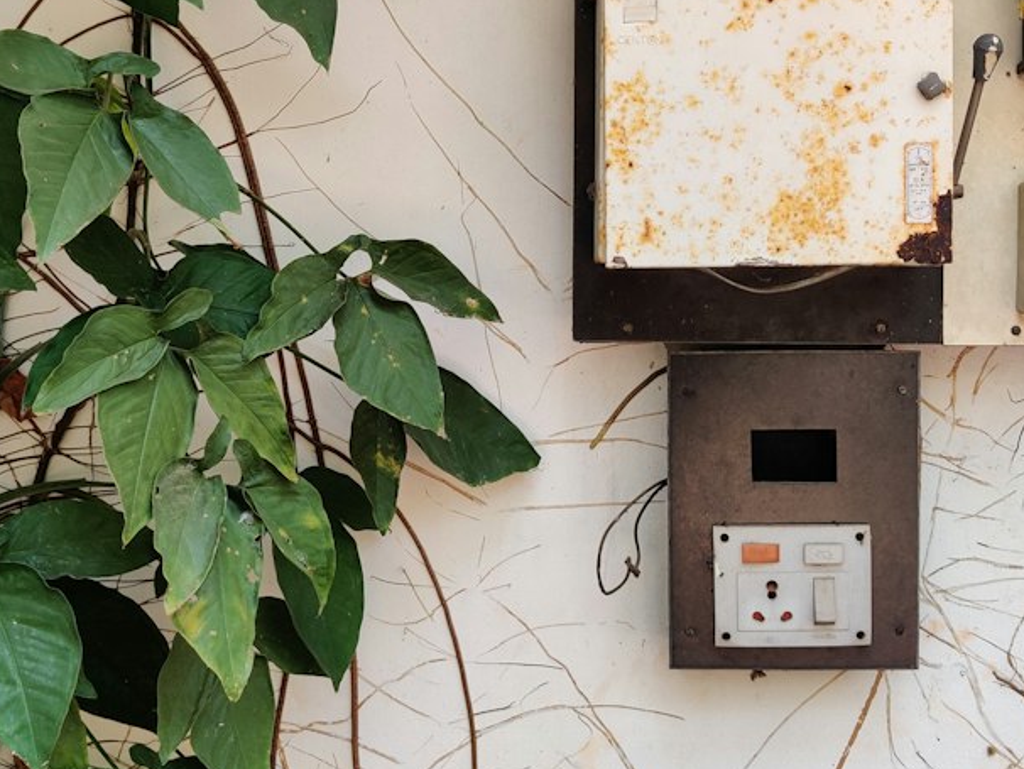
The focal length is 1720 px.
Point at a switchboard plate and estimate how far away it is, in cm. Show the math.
Position in the image: (793, 485)
Edge pixels: (789, 350), (800, 665)
Size in the image = √((800 - 789)² + (665 - 350)²) = 315 px
True size ≈ 25.6 cm
Distance = focal length · true size / size in the image = 1720 · 25.6 / 315 = 139.8 cm
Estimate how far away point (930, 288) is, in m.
1.410
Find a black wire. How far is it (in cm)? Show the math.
Position in the image: (636, 539)
Edge pixels: (604, 592), (658, 482)
Size in the image = √((658 - 604)² + (592 - 482)²) = 123 px
True size ≈ 10.4 cm
Distance = focal length · true size / size in the image = 1720 · 10.4 / 123 = 145.4 cm
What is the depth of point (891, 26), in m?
1.288
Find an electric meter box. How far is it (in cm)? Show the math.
Position in the image: (773, 103)
Edge pixels: (599, 119), (942, 88)
Size in the image = √((942 - 599)² + (119 - 88)²) = 344 px
True size ≈ 25.8 cm
Distance = focal length · true size / size in the image = 1720 · 25.8 / 344 = 129.0 cm
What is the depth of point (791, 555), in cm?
139.1
